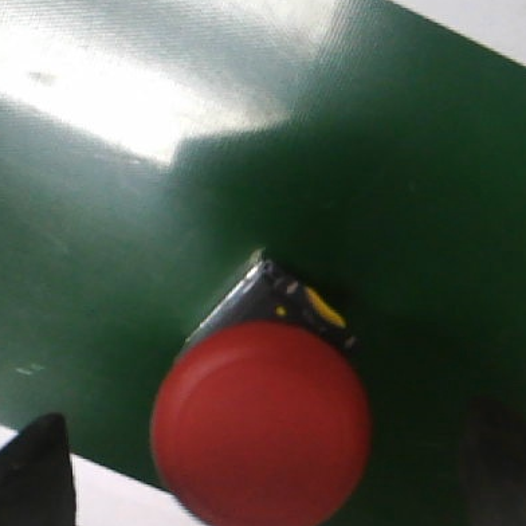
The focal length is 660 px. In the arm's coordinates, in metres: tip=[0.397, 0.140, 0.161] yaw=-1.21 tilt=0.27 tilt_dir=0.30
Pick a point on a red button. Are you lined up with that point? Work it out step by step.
Red button: pixel (260, 417)
Going straight down, the gripper lands at: (277, 459)
Offset right in the image ~ -0.002 m
Offset up in the image ~ 0.008 m
Image right, in the arm's axes = (cos(yaw), sin(yaw)) = (cos(-1.21), sin(-1.21)) = (0.353, -0.936)
Image up, in the arm's axes = (-sin(yaw), cos(yaw)) = (0.936, 0.353)
Move = offset right * image right + offset up * image up = -0.002 * (0.353, -0.936) + 0.008 * (0.936, 0.353) = (0.007, 0.005) m
Target = tip + move = (0.397, 0.140) + (0.007, 0.005) = (0.404, 0.145) m
Distance to move = sqrt(0.007**2 + 0.005**2) = 0.009 m
Lined up (within 0.02 m)? 0.009 < 0.02, so yes
